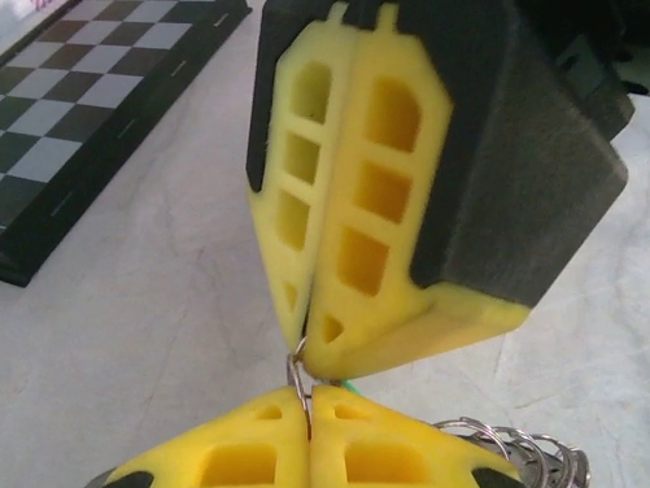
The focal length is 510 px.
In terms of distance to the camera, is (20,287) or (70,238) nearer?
(20,287)

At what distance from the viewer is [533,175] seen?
0.237 ft

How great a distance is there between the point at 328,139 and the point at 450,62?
2.5 centimetres

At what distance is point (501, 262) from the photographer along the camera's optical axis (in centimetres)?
7.7

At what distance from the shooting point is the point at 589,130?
0.254ft

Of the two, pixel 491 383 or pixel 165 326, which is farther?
pixel 165 326

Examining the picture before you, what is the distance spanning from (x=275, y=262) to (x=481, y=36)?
55 mm

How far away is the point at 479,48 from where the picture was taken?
0.199ft

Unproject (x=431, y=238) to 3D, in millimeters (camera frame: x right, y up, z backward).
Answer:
(14, 1, -69)

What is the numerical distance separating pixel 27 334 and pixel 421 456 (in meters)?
0.306

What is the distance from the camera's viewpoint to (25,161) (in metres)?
0.348

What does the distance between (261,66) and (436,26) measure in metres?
0.040

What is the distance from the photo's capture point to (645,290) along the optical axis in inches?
10.33

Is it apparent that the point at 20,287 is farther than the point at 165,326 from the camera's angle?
Yes

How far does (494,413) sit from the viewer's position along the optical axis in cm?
23.7

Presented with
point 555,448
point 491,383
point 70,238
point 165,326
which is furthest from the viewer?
point 70,238

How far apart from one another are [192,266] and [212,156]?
0.103 metres

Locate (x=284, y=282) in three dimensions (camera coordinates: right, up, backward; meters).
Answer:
(-0.008, -0.007, -0.097)

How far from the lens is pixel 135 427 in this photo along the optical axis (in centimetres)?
25.9

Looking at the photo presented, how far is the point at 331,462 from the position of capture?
6.7cm

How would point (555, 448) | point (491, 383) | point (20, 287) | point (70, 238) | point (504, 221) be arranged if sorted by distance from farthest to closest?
point (70, 238) → point (20, 287) → point (491, 383) → point (555, 448) → point (504, 221)

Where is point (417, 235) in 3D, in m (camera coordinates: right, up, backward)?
(0.013, 0.001, -0.071)

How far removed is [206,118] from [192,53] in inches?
2.97
